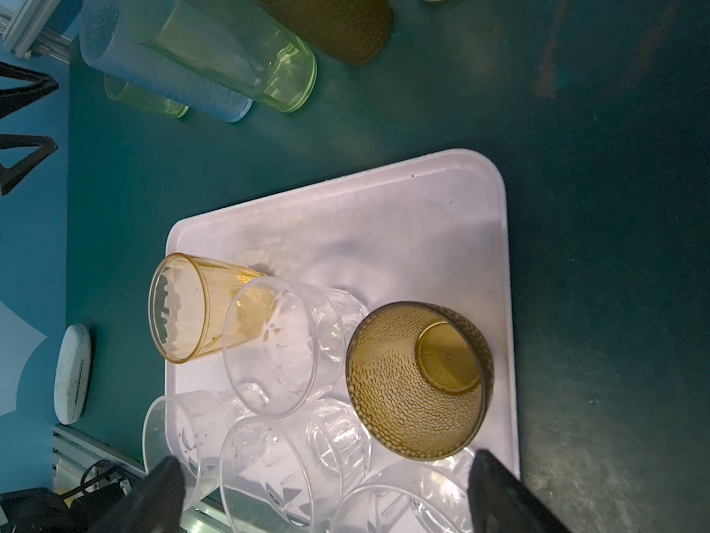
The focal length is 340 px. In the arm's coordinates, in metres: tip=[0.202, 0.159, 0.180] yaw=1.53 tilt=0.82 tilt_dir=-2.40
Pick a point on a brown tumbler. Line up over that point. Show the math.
Brown tumbler: pixel (344, 26)
Going straight down, the gripper lands at: (463, 374)
Error right in the picture ≈ -0.060 m
Error up in the picture ≈ 0.226 m
Picture right, in the arm's axes = (cos(yaw), sin(yaw)) = (cos(1.53), sin(1.53)) = (0.041, 0.999)
Picture up, in the arm's axes = (-sin(yaw), cos(yaw)) = (-0.999, 0.041)
Move = error right × picture right + error up × picture up = -0.060 × (0.041, 0.999) + 0.226 × (-0.999, 0.041) = (-0.228, -0.051) m
Goal = tip + move = (0.202, 0.159) + (-0.228, -0.051) = (-0.026, 0.108) m
Length of the move = √((-0.228)² + (-0.051)²) = 0.234 m
Lined up before the move (within 0.02 m)? 0.234 ≥ 0.02, so no
